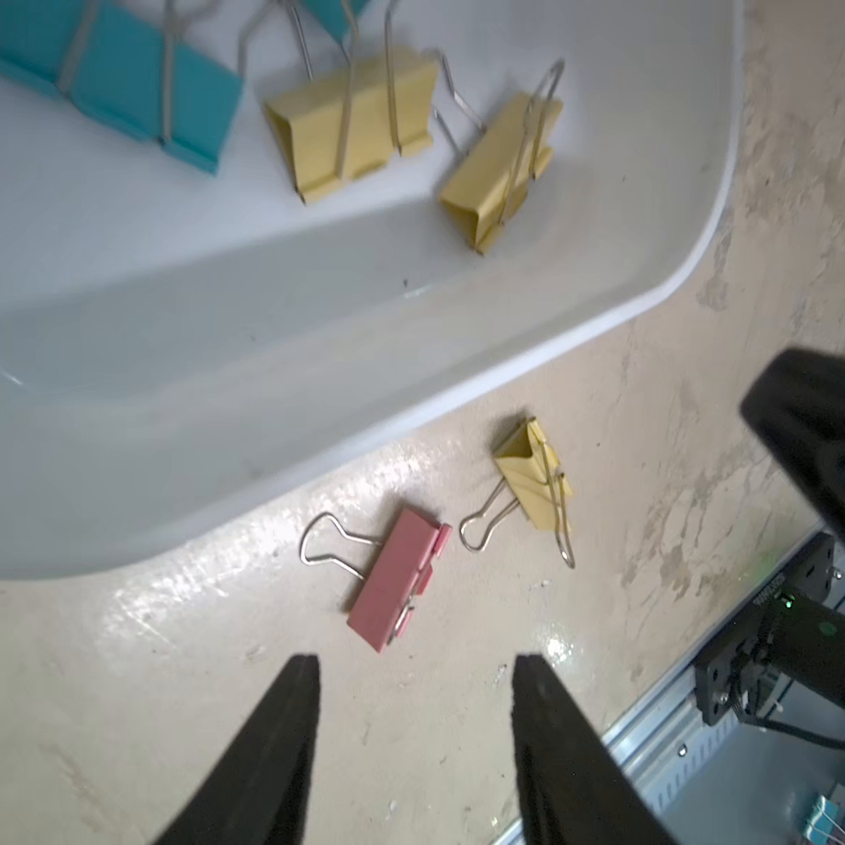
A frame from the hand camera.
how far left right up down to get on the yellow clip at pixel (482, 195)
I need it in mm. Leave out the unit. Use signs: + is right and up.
21, 76
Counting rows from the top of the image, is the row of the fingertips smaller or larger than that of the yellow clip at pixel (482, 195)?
larger
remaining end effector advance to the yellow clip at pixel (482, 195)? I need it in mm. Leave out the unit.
114
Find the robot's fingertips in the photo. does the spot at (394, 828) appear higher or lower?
lower
